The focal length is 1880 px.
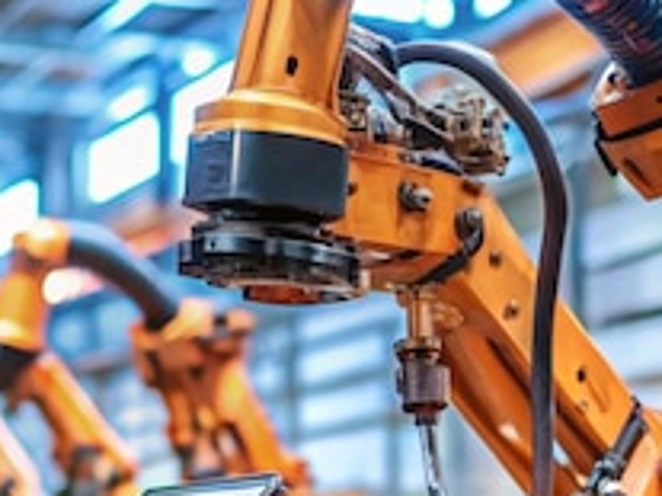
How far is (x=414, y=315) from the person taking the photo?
3070mm

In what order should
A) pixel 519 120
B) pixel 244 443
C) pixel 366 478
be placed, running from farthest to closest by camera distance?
pixel 366 478, pixel 244 443, pixel 519 120

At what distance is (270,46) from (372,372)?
829cm

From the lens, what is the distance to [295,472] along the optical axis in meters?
6.46

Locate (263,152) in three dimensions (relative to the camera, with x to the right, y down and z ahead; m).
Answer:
(-0.08, -0.12, 2.29)

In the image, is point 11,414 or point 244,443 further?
point 11,414

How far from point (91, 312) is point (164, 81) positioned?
2.62 metres

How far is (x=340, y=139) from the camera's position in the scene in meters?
2.42

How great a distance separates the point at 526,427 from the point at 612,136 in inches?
30.1

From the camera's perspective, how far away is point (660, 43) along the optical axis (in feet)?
8.88

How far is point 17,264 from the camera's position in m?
6.66

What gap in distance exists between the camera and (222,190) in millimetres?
2299

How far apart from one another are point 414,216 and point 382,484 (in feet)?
25.0

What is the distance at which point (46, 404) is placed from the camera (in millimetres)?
7253

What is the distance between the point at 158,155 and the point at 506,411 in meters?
8.72

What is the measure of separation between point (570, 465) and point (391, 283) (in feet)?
1.85

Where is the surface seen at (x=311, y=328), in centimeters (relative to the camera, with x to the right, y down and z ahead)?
(-12, 48, 1124)

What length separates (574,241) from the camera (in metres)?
8.75

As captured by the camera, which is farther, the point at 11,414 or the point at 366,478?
the point at 366,478

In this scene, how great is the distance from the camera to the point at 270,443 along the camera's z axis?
6.44m

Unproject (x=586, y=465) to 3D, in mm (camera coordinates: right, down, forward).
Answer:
(466, 397, 3436)

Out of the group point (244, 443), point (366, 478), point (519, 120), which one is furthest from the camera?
point (366, 478)
